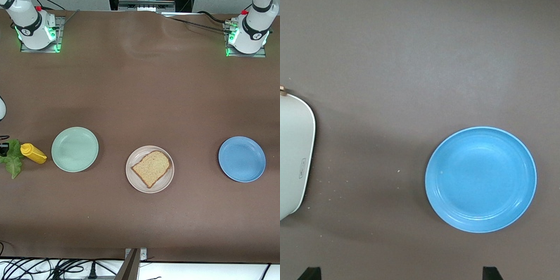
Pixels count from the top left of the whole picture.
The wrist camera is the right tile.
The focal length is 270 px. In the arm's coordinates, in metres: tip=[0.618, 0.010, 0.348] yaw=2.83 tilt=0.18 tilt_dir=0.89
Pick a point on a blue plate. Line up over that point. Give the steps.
Blue plate: at (480, 179)
Going straight down, the gripper lands at: (427, 154)
Gap right in the image ≈ 0.099 m
Gap up in the image ≈ -0.047 m
Image right, in the arm's axes = (cos(yaw), sin(yaw)) = (cos(2.83), sin(2.83)) = (-0.952, 0.307)
Image up, in the arm's axes = (-sin(yaw), cos(yaw)) = (-0.307, -0.952)
Move = gap right × image right + gap up × image up = 0.099 × (-0.952, 0.307) + (-0.047) × (-0.307, -0.952) = (-0.080, 0.075) m
Target = tip + move = (0.618, 0.010) + (-0.080, 0.075) = (0.538, 0.085) m
Distance to move = √((-0.080)² + 0.075²) = 0.110 m
Already lined up (within 0.02 m)? 0.110 ≥ 0.02, so no
